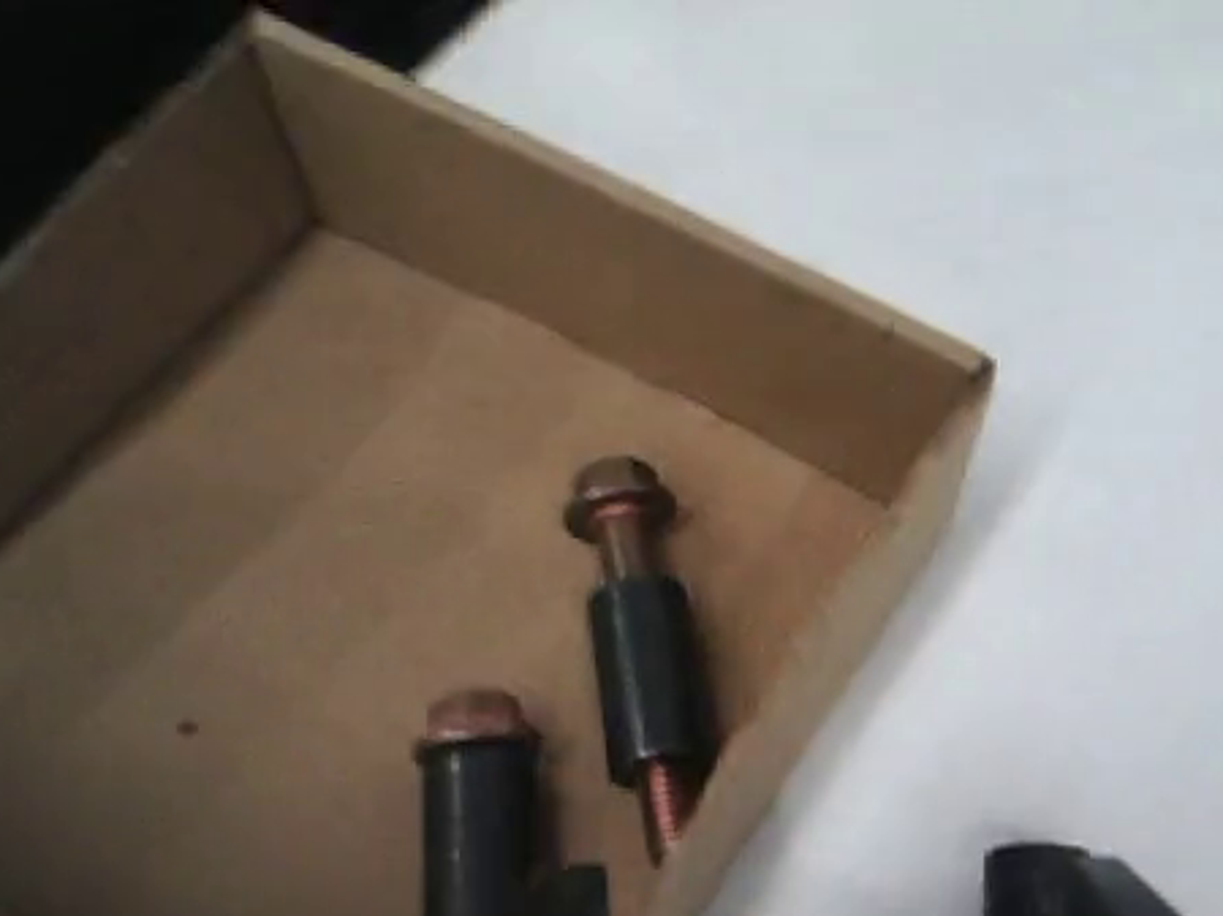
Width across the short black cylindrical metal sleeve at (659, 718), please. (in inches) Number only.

0.7

